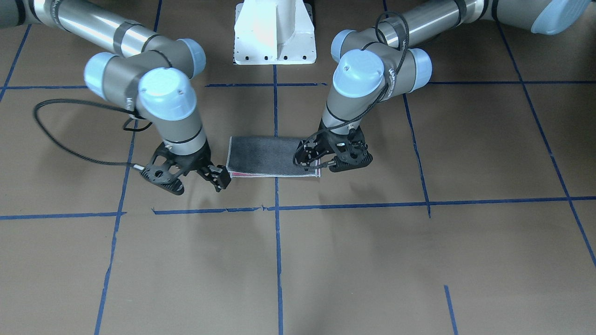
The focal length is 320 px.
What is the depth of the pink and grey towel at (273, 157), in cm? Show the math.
Actual size ≈ 11.4 cm
Endpoints: (273, 137), (273, 177)
Size in the image = 177 - 137 = 40 px
Distance = focal length × actual size / size in the image = 320 × 11.4 / 40 = 91.2 cm
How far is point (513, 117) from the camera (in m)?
0.983
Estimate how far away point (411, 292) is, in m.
0.760
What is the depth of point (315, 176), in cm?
86.9
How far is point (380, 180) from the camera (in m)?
0.879
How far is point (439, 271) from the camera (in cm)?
78.3
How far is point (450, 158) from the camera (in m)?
0.917
